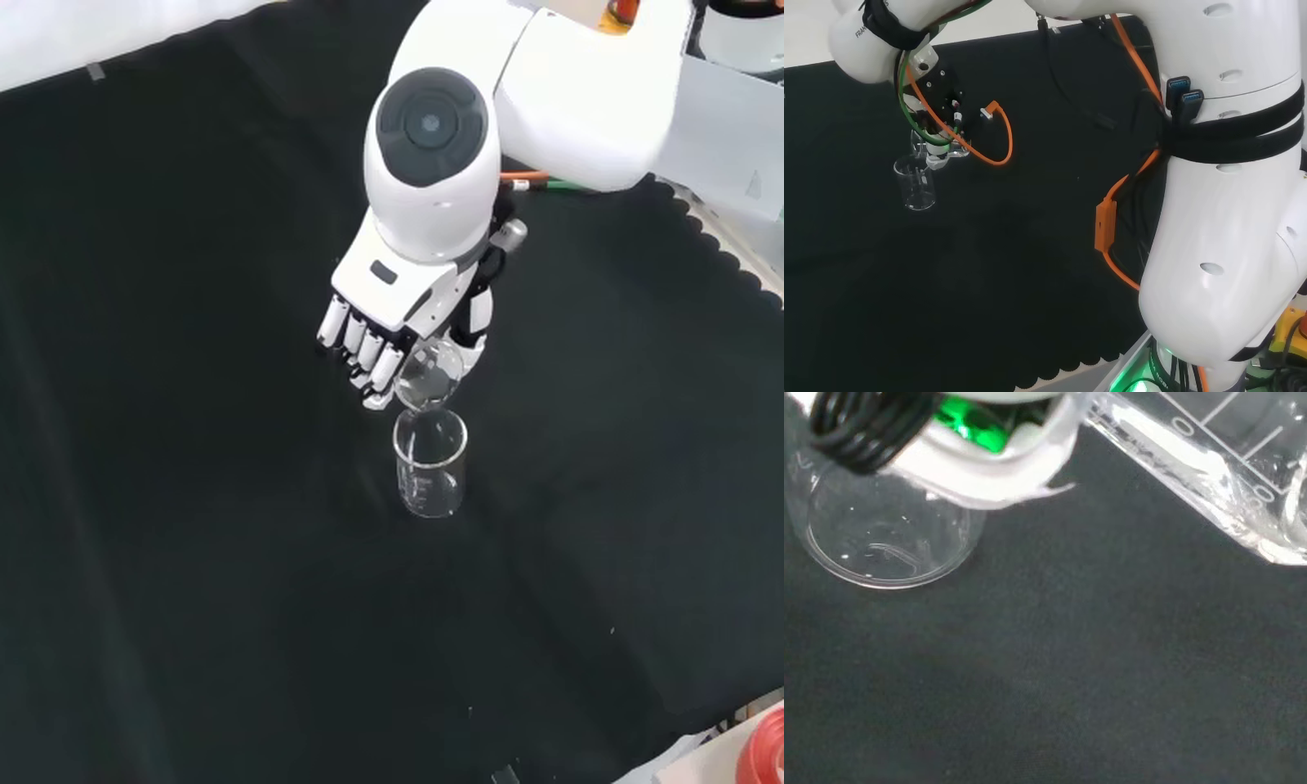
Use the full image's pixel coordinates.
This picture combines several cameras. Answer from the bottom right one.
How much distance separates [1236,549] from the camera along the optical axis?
0.907 feet

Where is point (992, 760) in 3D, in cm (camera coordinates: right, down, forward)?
(-1.6, 5.3, 21.8)

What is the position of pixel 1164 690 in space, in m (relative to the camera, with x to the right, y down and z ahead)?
(0.041, 0.036, 0.241)

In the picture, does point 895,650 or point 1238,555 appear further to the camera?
point 1238,555

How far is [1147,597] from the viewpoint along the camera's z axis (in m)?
0.257

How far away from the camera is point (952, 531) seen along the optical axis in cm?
25.0

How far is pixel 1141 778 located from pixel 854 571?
114 mm

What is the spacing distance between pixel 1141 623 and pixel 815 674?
10.9 cm

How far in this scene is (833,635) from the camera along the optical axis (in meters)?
0.225

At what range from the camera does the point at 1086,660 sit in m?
0.240

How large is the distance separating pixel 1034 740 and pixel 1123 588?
6.7 centimetres

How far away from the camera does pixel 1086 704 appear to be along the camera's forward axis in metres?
0.233

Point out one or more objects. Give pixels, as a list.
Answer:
- held beaker (1285, 434)

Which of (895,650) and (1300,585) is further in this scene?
(1300,585)

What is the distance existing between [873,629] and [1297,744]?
149mm

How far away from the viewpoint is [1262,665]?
0.836 ft

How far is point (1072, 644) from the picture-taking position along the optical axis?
0.793 feet

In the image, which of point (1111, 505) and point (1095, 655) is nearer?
point (1095, 655)
